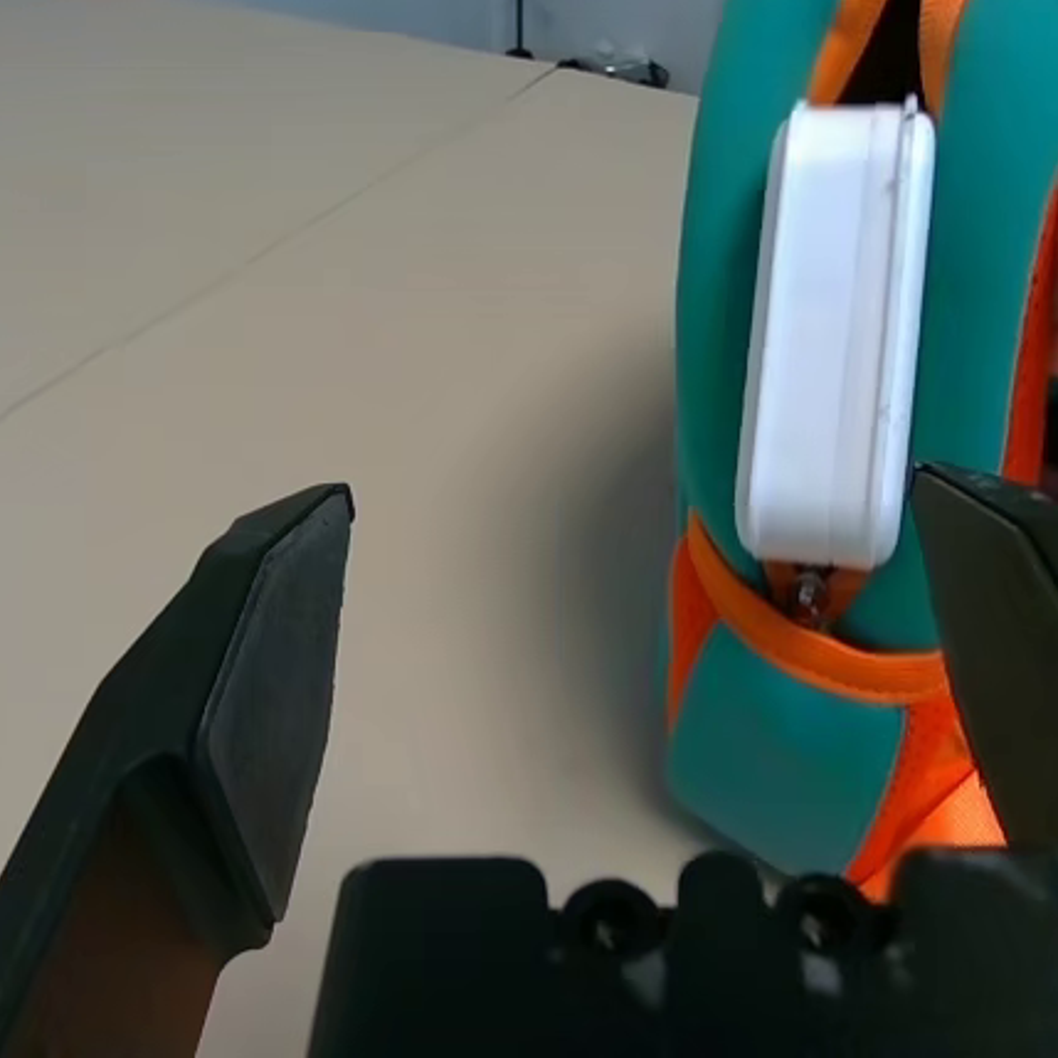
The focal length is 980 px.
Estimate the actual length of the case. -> approximately 3 inches
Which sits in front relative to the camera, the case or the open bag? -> the case
